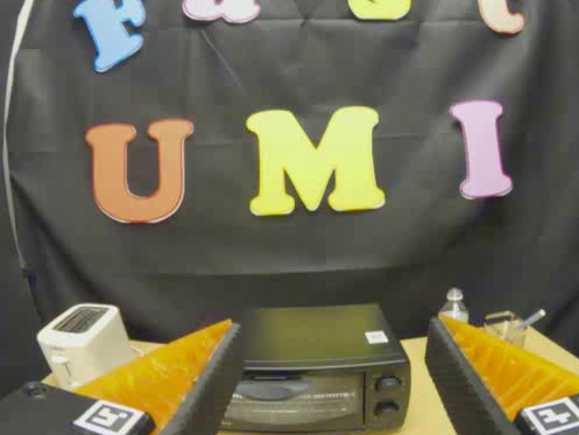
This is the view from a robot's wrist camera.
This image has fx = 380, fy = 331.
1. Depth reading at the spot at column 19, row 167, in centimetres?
I'd estimate 102.9 cm.
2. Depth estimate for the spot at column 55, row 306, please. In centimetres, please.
Estimated at 109.3 cm.
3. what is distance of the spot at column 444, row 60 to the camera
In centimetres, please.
Approximately 101.3 cm.
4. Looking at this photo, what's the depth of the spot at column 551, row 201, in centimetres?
About 100.3 cm.
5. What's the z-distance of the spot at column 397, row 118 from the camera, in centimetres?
I'd say 103.9 cm.
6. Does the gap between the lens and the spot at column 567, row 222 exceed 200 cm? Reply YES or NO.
NO
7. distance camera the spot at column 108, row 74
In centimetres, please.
I'd estimate 105.7 cm.
